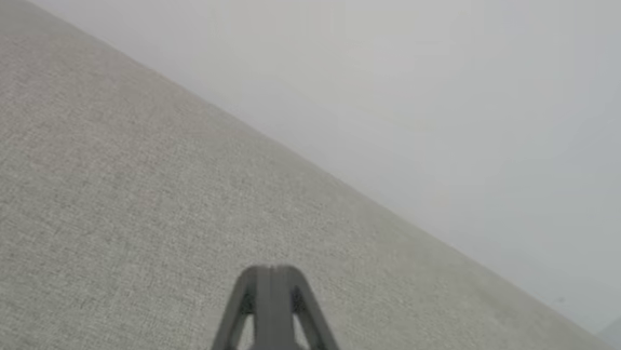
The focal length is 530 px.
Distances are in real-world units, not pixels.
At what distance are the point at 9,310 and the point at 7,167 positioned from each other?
0.09 m

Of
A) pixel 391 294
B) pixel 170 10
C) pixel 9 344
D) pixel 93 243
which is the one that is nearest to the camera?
pixel 9 344

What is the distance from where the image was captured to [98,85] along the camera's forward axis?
35.4cm

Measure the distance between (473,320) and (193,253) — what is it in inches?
8.14

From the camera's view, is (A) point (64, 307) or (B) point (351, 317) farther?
(B) point (351, 317)

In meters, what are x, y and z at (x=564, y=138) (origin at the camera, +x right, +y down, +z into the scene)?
(0.296, -0.042, 0.639)

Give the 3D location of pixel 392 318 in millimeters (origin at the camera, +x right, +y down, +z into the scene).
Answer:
(48, 86, 318)

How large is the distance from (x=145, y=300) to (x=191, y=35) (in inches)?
15.08

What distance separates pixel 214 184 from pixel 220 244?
57 millimetres

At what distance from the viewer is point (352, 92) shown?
59.5 centimetres

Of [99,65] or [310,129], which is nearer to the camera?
[99,65]

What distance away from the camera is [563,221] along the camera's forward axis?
708mm

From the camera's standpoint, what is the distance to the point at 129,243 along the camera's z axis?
0.823 ft

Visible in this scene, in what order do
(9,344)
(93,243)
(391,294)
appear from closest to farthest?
(9,344) < (93,243) < (391,294)

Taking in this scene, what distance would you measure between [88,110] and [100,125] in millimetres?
16

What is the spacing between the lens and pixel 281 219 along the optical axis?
0.34 metres

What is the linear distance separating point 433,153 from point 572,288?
1.097ft

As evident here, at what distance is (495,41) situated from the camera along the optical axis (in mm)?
572

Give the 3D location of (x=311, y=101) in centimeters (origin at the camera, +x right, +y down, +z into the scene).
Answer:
(-0.1, -8.3, 59.8)

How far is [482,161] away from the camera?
65.1 centimetres

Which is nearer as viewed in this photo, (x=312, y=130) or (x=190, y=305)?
(x=190, y=305)

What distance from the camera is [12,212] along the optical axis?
0.745 feet

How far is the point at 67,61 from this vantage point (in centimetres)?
35.9
